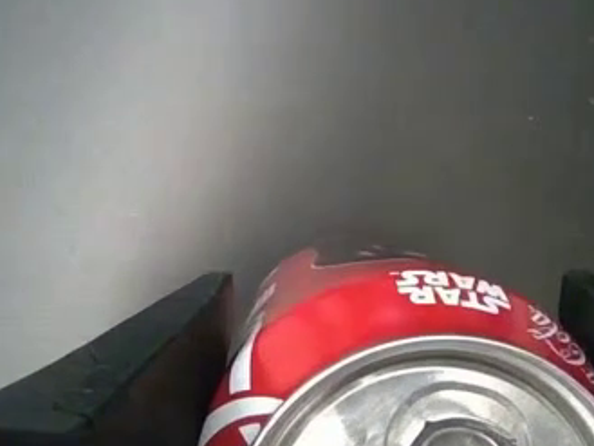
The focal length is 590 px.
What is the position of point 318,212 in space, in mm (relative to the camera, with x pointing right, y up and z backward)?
(8, 4, -197)

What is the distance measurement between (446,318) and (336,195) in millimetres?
126

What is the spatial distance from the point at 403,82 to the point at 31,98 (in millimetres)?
122

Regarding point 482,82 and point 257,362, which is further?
point 482,82

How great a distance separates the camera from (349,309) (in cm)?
7.6

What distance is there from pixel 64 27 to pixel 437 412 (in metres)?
0.177

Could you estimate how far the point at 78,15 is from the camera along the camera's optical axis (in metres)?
0.194

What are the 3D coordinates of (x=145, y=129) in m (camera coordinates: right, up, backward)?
(-0.049, 0.031, -0.194)

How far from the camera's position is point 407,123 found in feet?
0.653

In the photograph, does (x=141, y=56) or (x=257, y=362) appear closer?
(x=257, y=362)

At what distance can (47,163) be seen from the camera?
0.193 m

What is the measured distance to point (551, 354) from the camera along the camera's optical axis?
0.073 meters

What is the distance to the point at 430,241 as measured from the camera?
7.82 inches

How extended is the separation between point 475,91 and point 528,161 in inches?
1.23

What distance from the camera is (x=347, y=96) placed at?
198mm

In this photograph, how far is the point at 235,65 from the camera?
19.6 cm

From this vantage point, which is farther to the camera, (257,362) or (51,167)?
(51,167)
